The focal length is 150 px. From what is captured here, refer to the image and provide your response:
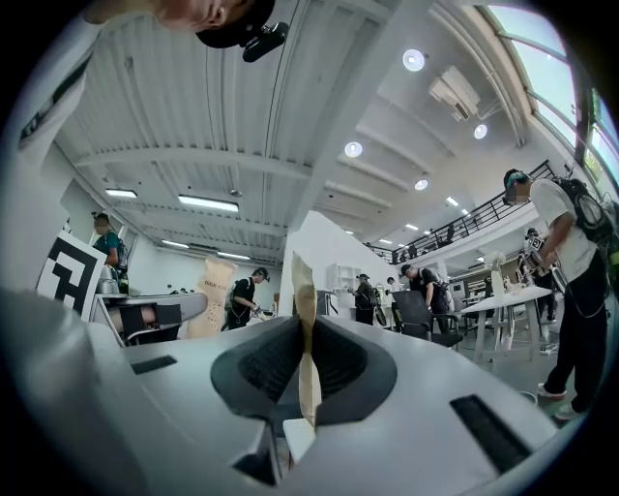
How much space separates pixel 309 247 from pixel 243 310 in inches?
91.73

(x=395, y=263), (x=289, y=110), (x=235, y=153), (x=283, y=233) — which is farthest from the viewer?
(x=395, y=263)

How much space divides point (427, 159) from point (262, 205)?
6.699 meters

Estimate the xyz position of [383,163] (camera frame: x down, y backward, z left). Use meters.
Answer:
(-3.461, -5.387, -3.143)

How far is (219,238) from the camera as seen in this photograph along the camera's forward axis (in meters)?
4.451

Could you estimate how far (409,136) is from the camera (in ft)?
12.921

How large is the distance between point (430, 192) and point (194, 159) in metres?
8.076

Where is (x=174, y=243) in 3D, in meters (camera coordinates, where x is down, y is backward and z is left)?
(-0.025, -4.181, 4.905)

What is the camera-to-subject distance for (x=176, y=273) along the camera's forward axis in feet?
13.491

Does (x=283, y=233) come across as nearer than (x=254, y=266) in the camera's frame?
Yes

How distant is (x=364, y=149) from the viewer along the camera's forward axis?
4.953 meters

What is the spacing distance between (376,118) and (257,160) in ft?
15.034

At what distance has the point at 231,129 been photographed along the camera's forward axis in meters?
1.378

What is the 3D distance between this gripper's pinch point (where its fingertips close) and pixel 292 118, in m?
1.899

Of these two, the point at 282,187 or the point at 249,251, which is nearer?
the point at 282,187

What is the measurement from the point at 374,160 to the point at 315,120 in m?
5.256

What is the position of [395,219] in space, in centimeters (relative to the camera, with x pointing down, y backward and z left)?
(-135.2, -722.0, -462.6)

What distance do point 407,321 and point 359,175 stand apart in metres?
6.435

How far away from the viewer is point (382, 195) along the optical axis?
7.093 metres

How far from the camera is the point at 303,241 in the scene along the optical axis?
3.688m

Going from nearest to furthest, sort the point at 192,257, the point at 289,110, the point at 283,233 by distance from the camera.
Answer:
1. the point at 289,110
2. the point at 283,233
3. the point at 192,257

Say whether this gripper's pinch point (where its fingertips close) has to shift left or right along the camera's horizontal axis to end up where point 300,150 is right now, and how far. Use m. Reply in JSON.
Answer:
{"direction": "left", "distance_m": 0.117}

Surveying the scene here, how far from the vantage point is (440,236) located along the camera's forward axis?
5123mm

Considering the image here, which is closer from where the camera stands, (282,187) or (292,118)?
(292,118)

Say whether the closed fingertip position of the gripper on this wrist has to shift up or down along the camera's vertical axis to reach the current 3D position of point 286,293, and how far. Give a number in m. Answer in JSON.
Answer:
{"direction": "down", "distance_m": 0.892}

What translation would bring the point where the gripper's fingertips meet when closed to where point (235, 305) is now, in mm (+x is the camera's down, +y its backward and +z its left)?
(856, -1834, 1095)

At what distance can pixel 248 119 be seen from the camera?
130.3 centimetres
